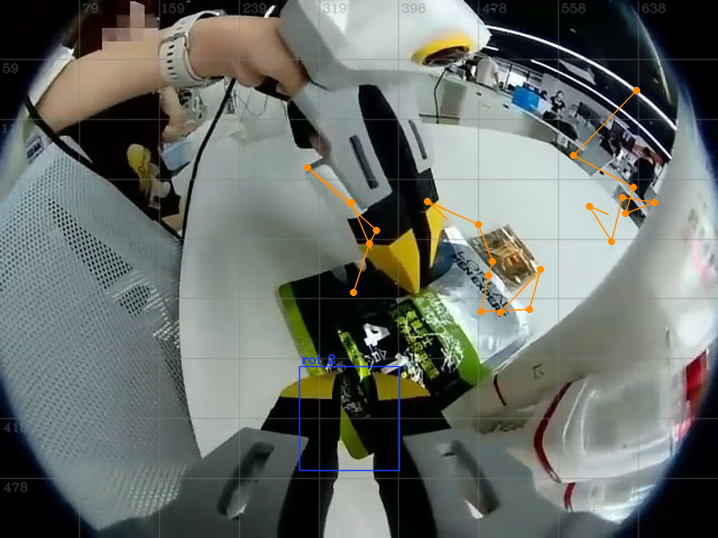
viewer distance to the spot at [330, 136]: 87 mm
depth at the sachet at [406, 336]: 137 mm
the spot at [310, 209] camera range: 212 mm
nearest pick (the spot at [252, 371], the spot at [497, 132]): the spot at [252, 371]
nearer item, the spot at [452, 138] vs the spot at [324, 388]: the spot at [324, 388]
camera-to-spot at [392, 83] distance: 99 mm
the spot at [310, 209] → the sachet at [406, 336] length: 142 mm
